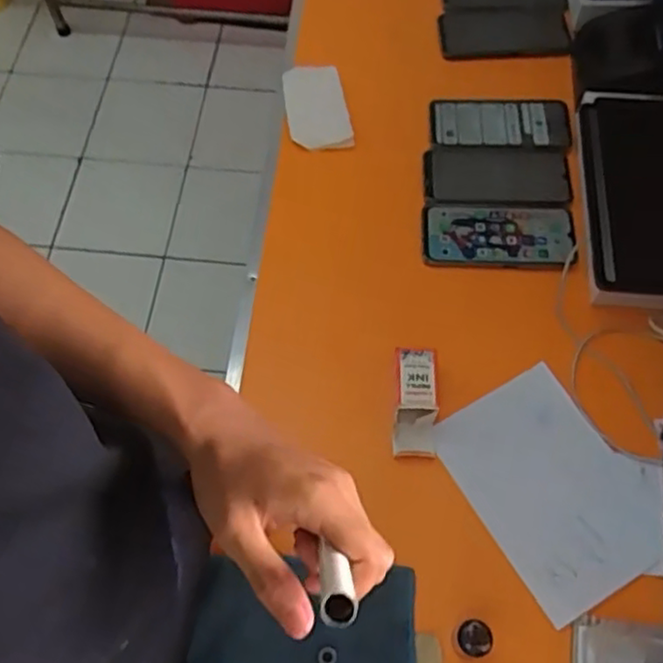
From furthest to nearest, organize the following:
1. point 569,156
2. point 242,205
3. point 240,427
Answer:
1. point 242,205
2. point 569,156
3. point 240,427

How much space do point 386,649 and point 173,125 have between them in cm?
170.9

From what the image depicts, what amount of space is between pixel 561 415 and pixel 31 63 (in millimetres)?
1941

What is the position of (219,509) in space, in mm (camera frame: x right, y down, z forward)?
(-60, 96, 370)

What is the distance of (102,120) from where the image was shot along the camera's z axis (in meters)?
1.994

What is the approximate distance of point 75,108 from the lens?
2006mm

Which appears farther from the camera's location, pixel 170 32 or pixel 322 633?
pixel 170 32

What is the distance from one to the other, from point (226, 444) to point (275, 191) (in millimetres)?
549

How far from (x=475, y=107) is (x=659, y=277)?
326 millimetres

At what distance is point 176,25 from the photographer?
6.647 ft

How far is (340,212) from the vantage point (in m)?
0.895

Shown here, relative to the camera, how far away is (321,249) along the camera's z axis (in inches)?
35.75

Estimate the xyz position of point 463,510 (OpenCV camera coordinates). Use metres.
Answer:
(0.126, 0.171, 0.654)

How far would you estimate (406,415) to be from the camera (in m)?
0.672

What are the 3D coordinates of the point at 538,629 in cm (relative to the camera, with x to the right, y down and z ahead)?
(18.1, 26.1, 59.8)

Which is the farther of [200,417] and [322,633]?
[322,633]

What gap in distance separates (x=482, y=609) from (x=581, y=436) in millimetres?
189

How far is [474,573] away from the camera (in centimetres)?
63.3

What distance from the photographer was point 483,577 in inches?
24.75

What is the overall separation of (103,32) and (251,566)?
202.6 cm

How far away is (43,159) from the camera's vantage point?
1864 mm

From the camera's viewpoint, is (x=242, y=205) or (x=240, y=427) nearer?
(x=240, y=427)

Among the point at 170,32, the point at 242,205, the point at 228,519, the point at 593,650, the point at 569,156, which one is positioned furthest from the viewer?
the point at 170,32
